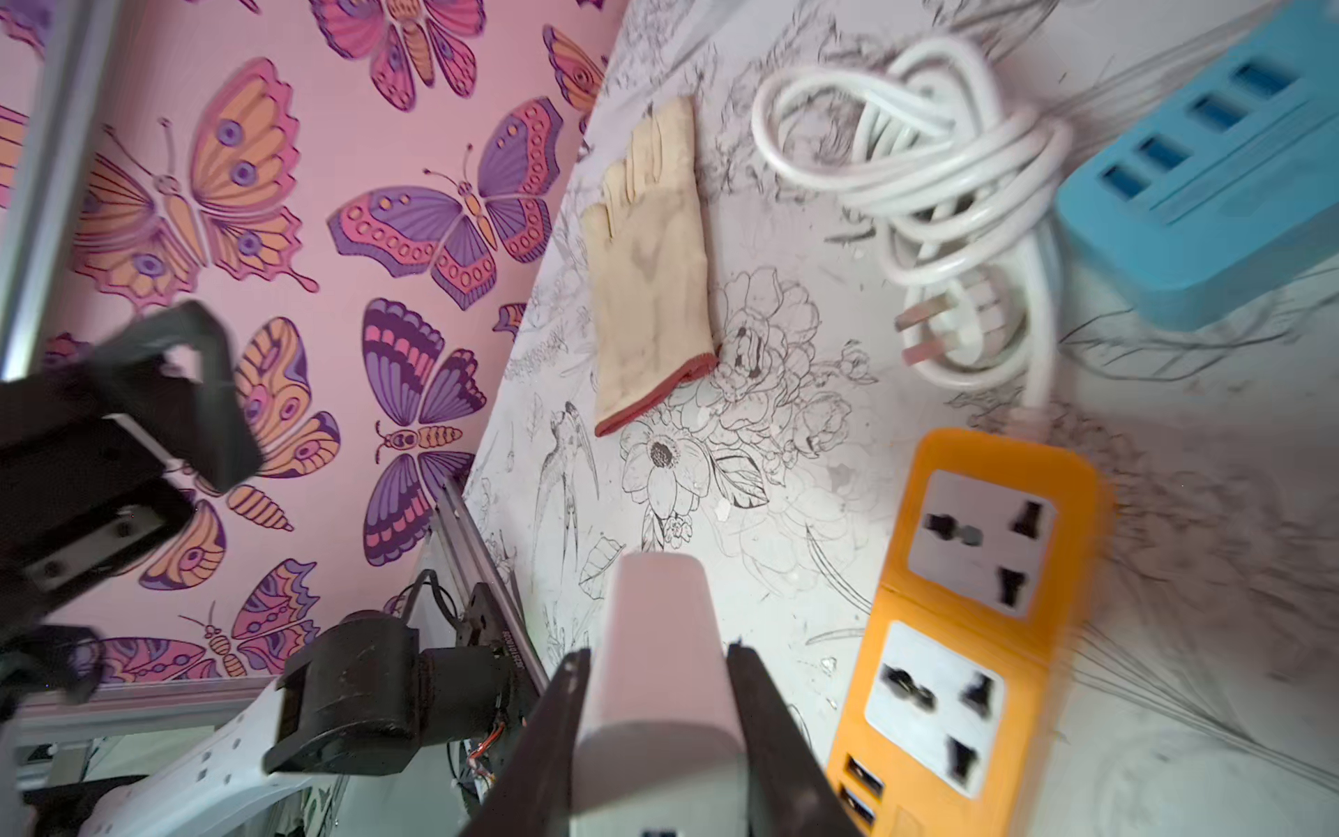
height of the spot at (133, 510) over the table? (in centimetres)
23.3
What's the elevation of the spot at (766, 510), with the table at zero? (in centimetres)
0.0
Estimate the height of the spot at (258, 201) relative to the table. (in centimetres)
26.1
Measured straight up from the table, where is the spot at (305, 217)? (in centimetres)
22.2
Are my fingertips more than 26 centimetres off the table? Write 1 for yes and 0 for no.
0
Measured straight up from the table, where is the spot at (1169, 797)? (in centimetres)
0.0
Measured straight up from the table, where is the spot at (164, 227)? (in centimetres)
31.8
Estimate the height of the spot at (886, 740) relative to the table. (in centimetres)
3.1
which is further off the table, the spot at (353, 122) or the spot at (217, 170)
spot at (217, 170)
